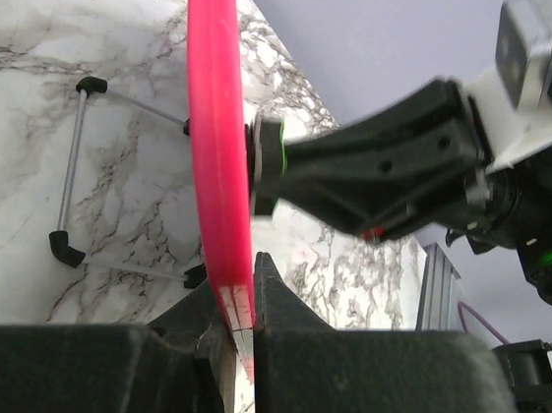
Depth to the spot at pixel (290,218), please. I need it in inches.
Depth: 17.1in.

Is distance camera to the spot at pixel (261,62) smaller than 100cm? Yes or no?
yes

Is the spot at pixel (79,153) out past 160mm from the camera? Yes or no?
yes

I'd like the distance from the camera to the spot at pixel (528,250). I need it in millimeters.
It's about 283mm away.

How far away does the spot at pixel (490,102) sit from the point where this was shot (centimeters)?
I'd estimate 21.5cm.

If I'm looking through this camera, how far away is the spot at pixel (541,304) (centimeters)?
Somewhere near 70.6cm.

